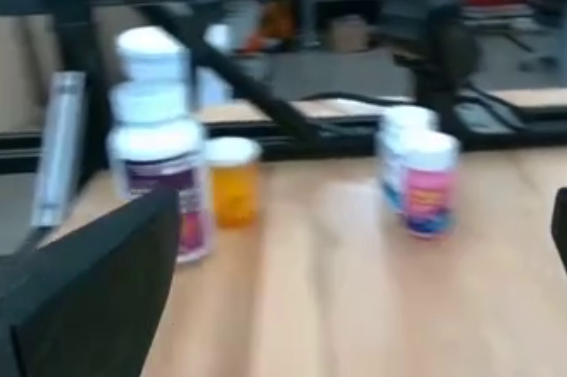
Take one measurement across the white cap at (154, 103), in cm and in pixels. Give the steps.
Actual span ~ 5.1 cm
Edge pixels: (112, 103), (186, 103)
Apparent span = 186 - 112 = 74 px
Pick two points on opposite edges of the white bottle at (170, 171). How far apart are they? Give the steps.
Actual span ~ 6.6 cm
Edge pixels: (114, 176), (206, 168)
Apparent span = sqrt((206 - 114)**2 + (176 - 168)**2) = 92 px
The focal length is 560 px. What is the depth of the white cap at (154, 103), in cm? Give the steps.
Distance = focal length * actual span / apparent span = 560 * 5.1 / 74 = 38.6 cm
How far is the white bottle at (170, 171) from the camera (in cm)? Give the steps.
Distance = focal length * actual span / apparent span = 560 * 6.6 / 92 = 40.2 cm
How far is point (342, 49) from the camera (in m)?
4.159
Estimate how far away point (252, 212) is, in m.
0.473
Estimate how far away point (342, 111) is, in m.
0.701
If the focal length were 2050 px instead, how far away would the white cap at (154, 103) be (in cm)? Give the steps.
Distance = focal length * actual span / apparent span = 2050 * 5.1 / 74 = 141.3 cm
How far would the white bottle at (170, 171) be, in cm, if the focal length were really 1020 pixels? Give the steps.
Distance = focal length * actual span / apparent span = 1020 * 6.6 / 92 = 73.2 cm
